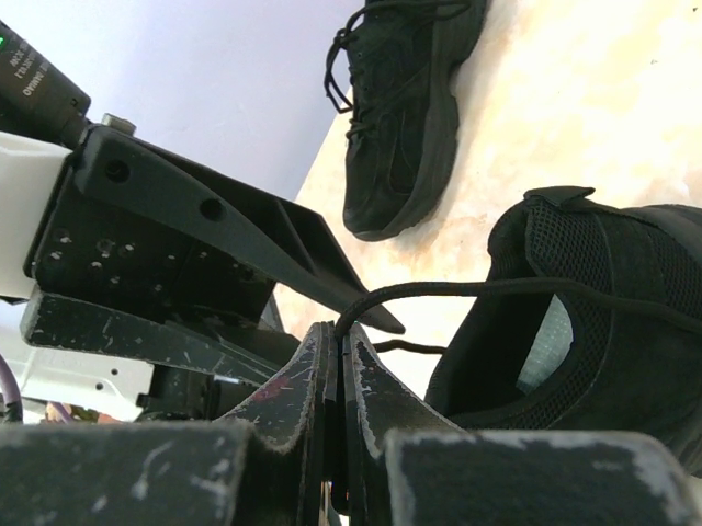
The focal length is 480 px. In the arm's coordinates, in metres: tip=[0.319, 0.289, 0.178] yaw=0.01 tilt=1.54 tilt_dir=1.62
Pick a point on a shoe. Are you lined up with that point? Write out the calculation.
Shoe: at (411, 41)
Spot straight below the gripper: (628, 426)
Error right in the picture ≈ -0.028 m
Error up in the picture ≈ 0.320 m
Picture right, in the arm's axes = (cos(yaw), sin(yaw)) = (cos(0.01), sin(0.01)) = (1.000, 0.010)
Picture up, in the arm's axes = (-sin(yaw), cos(yaw)) = (-0.010, 1.000)
Move = error right × picture right + error up × picture up = -0.028 × (1.000, 0.010) + 0.320 × (-0.010, 1.000) = (-0.031, 0.320) m
New position = tip + move = (0.319, 0.289) + (-0.031, 0.320) = (0.288, 0.609) m
Distance to move = √((-0.031)² + 0.320²) = 0.321 m
Lined up (within 0.02 m)? 0.321 ≥ 0.02, so no
